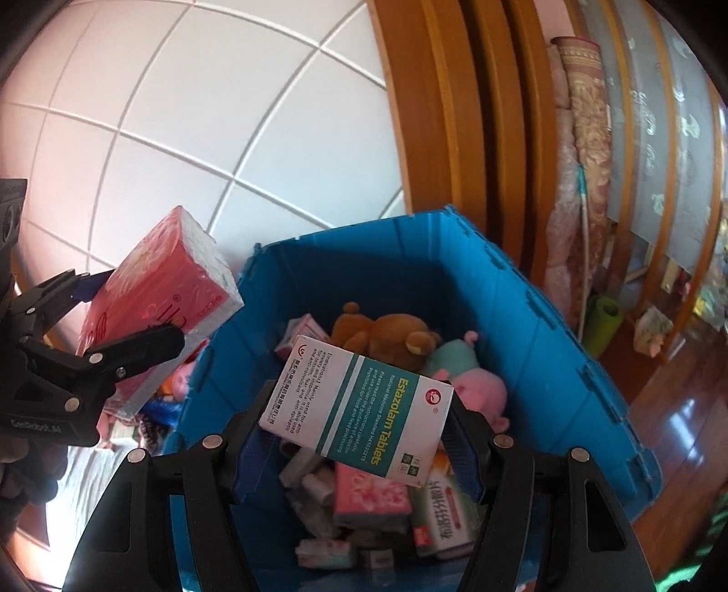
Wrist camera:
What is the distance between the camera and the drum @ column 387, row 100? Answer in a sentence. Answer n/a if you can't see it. n/a
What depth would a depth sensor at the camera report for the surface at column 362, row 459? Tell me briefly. Estimated at 78 millimeters.
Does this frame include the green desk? no
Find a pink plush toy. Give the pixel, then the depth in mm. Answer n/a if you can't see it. column 478, row 391, 321 millimeters
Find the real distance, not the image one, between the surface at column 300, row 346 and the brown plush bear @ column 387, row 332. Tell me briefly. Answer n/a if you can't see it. Approximately 359 millimeters.
